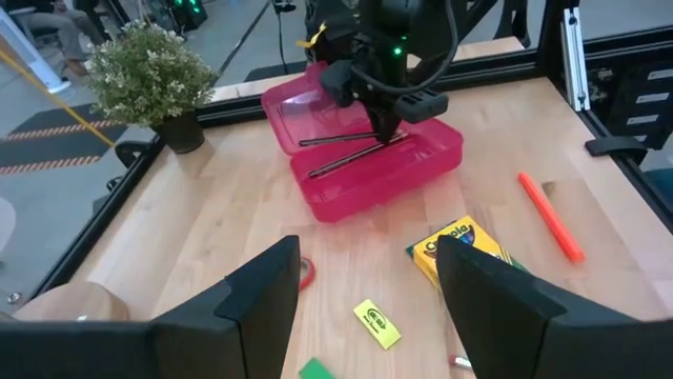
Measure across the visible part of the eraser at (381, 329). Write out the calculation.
Actual size ≈ 4.9 cm
Edge pixels: (359, 304), (394, 343)
Apparent size = √((394 - 359)² + (343 - 304)²) = 52 px
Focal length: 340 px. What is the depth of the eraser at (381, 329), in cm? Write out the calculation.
Distance = focal length × actual size / apparent size = 340 × 4.9 / 52 = 32.0 cm
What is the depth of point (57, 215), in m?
2.21
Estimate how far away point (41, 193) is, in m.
2.46
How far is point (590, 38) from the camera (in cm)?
58.0
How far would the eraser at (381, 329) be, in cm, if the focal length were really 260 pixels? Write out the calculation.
Distance = focal length × actual size / apparent size = 260 × 4.9 / 52 = 24.5 cm
